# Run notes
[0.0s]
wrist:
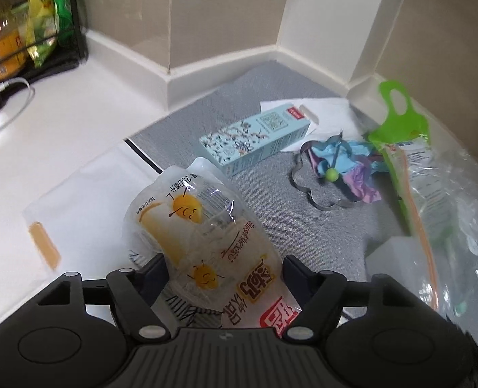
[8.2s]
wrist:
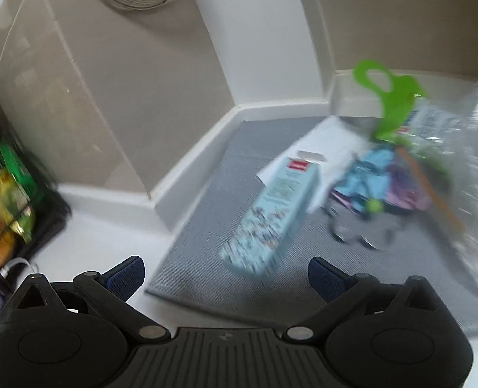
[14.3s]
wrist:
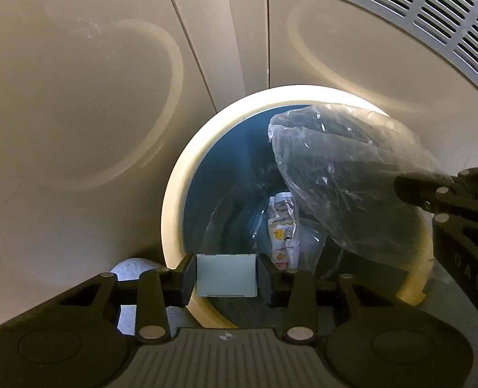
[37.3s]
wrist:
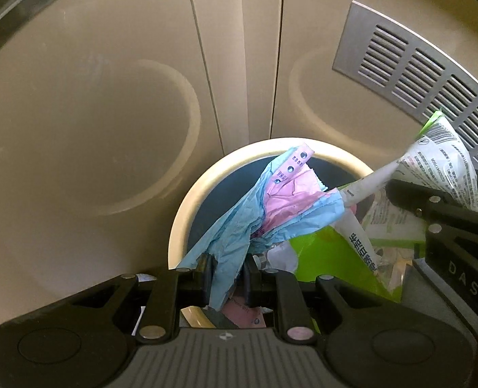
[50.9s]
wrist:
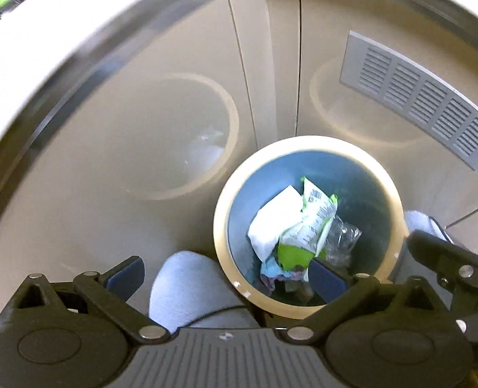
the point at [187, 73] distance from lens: 8.6 in
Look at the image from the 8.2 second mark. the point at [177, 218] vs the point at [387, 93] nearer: the point at [387, 93]
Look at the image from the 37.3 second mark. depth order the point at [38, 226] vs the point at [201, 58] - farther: the point at [201, 58]
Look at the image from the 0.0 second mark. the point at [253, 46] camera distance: 14.0 in
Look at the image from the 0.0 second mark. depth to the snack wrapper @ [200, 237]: 5.3 in
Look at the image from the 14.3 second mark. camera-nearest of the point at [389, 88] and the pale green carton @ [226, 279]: the pale green carton @ [226, 279]
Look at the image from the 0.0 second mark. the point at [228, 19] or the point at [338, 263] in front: the point at [338, 263]
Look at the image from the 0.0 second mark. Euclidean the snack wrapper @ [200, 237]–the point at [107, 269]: 4.0 in
